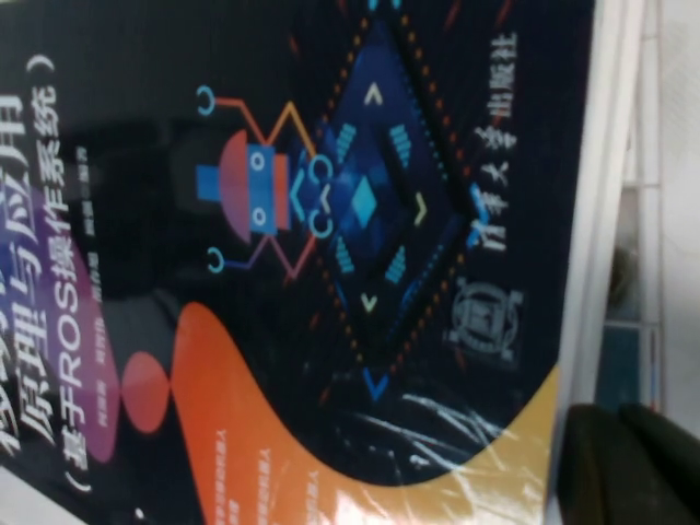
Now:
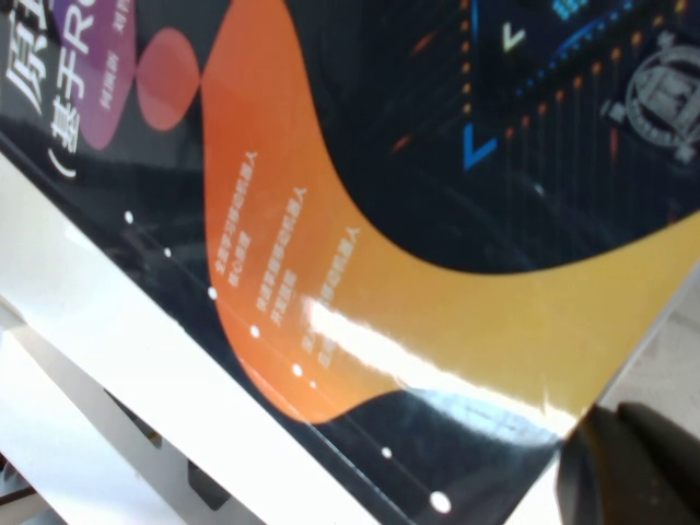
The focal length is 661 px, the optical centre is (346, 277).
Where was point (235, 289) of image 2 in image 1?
out of view
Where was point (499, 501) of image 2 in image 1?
out of view
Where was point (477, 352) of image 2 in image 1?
out of view
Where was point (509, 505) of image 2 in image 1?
out of view
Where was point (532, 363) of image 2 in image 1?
out of view
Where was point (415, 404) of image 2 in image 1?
out of view
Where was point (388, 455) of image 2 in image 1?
out of view
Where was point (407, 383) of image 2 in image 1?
out of view
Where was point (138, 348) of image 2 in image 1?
out of view
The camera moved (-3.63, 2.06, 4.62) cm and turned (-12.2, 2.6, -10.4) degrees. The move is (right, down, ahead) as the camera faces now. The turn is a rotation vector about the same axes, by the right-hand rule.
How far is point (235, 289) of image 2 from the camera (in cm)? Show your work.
In image 1: out of view, so can't triangulate
Depth ≈ 15.7 cm
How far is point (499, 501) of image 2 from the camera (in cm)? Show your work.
In image 1: out of view, so can't triangulate
Depth ≈ 12.6 cm
